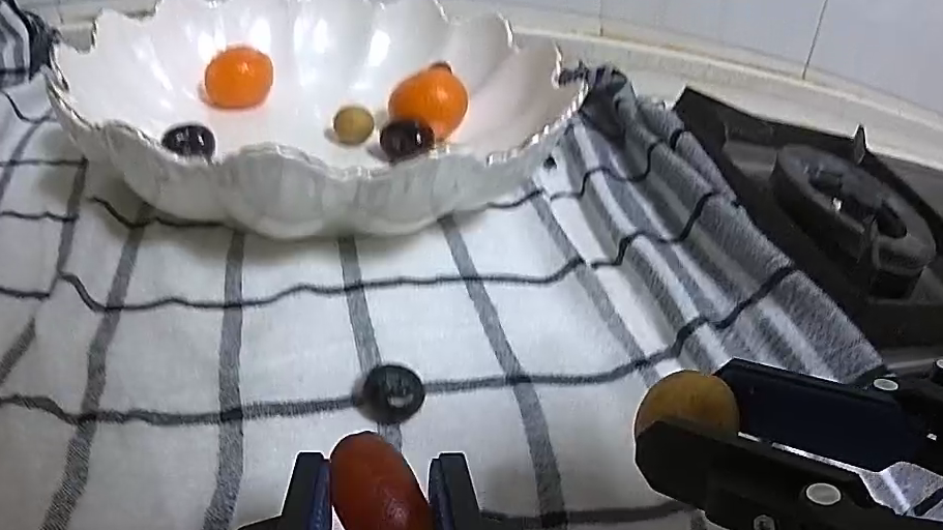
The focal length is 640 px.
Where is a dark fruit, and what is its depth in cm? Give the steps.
Pixel: (392, 393)
Edges: (366, 371), (412, 416)
Size in pixels = sqrt((412 - 366)^2 + (416 - 371)^2) = 64 px
Real size: about 2.2 cm
Distance from the camera = focal length * real size / size in pixels = 640 * 2.2 / 64 = 22.0 cm
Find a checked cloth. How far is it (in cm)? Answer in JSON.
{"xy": [77, 435], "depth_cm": 20.0}
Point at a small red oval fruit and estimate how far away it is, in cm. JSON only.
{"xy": [382, 518], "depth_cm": 11.5}
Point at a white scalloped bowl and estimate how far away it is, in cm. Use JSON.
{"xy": [201, 186], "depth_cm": 23.6}
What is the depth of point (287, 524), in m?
0.095
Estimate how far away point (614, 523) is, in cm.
19.4
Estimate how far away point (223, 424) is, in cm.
21.2
